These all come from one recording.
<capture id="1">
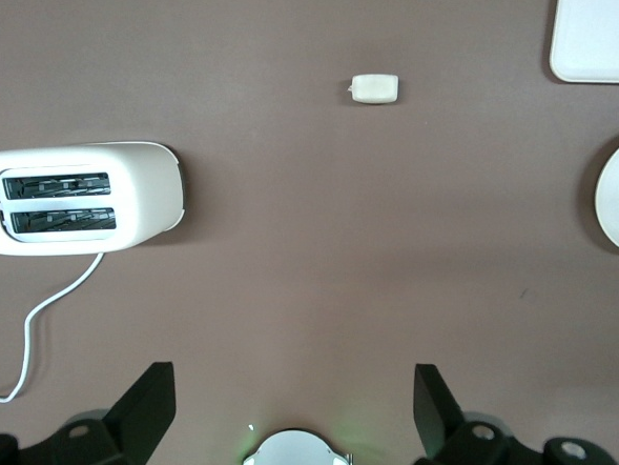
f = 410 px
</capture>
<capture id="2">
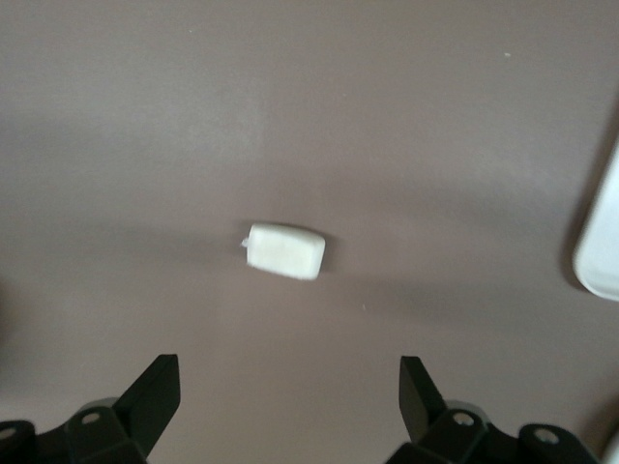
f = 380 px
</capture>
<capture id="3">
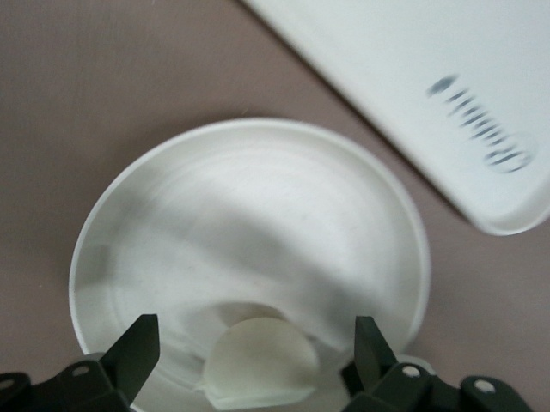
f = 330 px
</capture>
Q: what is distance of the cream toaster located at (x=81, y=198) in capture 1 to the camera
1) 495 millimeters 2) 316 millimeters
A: 1) 495 millimeters
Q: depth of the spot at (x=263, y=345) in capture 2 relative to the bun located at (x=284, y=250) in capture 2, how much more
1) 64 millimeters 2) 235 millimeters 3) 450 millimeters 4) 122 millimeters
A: 1) 64 millimeters
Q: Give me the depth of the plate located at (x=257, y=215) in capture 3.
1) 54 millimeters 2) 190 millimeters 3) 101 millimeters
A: 2) 190 millimeters
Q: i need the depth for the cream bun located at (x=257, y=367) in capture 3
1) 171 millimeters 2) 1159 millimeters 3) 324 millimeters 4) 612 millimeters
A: 1) 171 millimeters
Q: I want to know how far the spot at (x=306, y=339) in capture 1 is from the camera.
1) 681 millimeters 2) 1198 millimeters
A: 1) 681 millimeters
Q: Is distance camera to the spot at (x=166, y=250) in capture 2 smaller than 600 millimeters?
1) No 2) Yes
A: 2) Yes
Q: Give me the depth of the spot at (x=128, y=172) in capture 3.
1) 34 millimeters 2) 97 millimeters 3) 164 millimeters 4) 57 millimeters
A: 3) 164 millimeters
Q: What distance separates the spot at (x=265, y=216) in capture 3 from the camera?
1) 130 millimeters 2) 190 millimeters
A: 2) 190 millimeters
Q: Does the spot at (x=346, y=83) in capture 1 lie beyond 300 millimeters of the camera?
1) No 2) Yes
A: 2) Yes
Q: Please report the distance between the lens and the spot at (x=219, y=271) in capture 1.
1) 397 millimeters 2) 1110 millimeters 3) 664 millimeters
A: 3) 664 millimeters
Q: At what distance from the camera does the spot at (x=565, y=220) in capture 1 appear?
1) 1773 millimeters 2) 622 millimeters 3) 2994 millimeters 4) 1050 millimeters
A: 2) 622 millimeters
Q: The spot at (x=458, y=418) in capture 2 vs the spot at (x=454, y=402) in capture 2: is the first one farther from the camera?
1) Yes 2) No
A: 2) No
